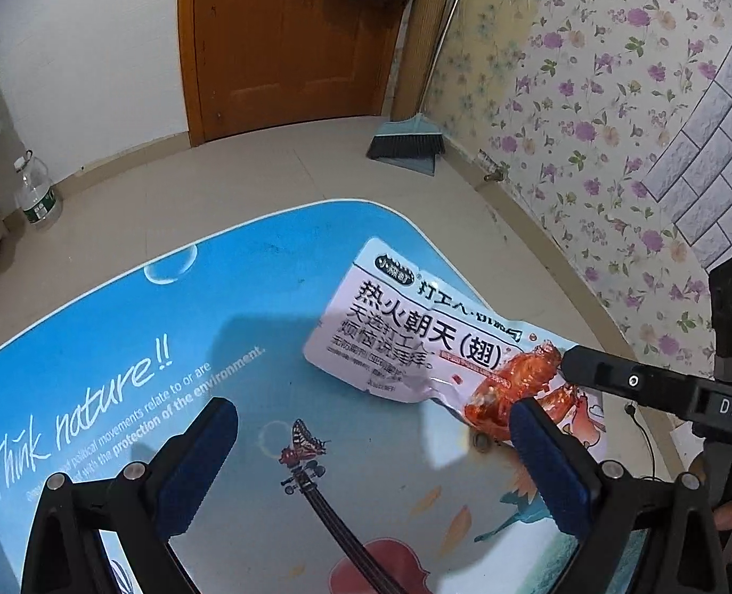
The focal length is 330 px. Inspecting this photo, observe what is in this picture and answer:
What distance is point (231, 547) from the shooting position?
0.303 feet

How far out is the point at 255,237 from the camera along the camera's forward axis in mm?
185

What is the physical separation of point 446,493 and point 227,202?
110.2cm

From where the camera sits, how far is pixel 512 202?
3.594 feet

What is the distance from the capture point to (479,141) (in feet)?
3.746

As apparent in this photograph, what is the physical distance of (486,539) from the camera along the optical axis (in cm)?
10.5

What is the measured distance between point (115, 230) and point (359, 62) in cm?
121.6

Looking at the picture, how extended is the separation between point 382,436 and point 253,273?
106mm

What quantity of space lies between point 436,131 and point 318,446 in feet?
4.421

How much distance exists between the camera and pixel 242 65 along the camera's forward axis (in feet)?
3.235

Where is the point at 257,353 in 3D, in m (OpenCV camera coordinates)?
(-0.050, 0.026, 0.144)

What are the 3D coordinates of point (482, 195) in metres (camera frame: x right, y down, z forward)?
(0.464, -0.410, 1.206)

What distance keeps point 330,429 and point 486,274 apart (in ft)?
3.135

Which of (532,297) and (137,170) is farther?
(137,170)

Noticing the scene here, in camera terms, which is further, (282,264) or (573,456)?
(282,264)

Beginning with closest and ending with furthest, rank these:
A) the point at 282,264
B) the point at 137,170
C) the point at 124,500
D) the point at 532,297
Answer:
1. the point at 124,500
2. the point at 282,264
3. the point at 532,297
4. the point at 137,170

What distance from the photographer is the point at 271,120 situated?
4.148 feet

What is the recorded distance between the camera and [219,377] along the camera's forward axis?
134mm

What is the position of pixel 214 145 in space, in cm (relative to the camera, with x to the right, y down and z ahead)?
(-64.8, -65.1, 119.1)

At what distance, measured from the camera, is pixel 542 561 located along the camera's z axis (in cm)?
9.7

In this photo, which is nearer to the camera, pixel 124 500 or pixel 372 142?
pixel 124 500

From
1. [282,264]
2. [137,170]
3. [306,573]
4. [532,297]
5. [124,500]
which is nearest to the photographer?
[124,500]

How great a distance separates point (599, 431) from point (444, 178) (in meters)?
1.255
